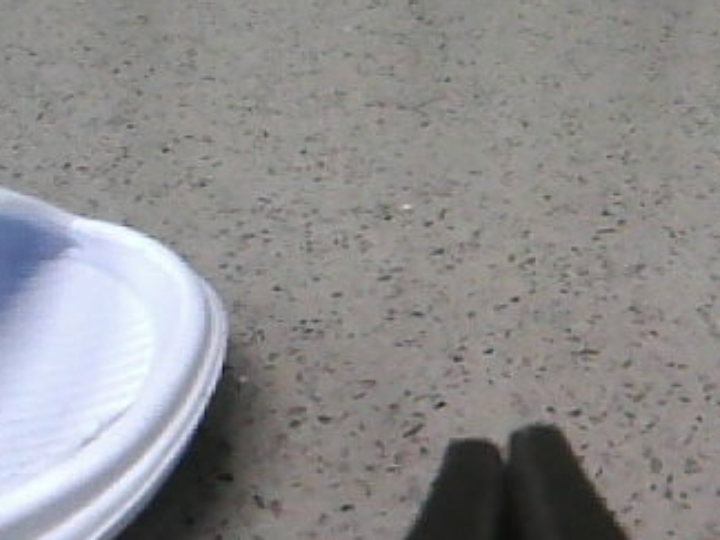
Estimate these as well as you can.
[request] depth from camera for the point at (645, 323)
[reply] About 235 millimetres.
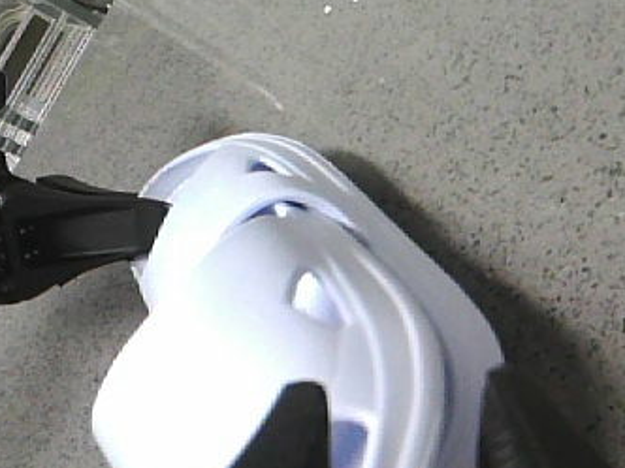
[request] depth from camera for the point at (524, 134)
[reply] About 349 millimetres.
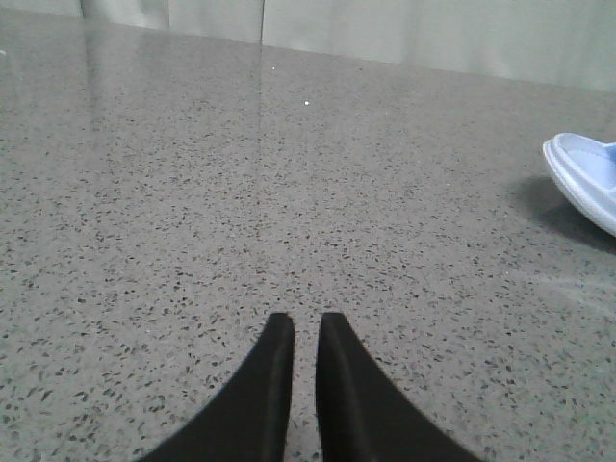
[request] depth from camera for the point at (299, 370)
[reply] About 179 millimetres.
